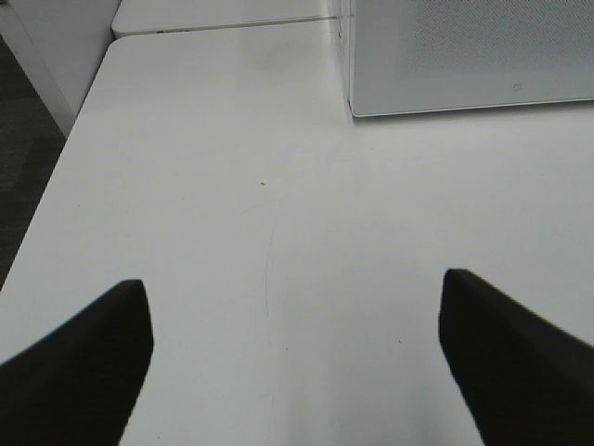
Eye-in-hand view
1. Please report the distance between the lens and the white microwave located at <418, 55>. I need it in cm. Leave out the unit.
46.6
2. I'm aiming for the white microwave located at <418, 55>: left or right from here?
right
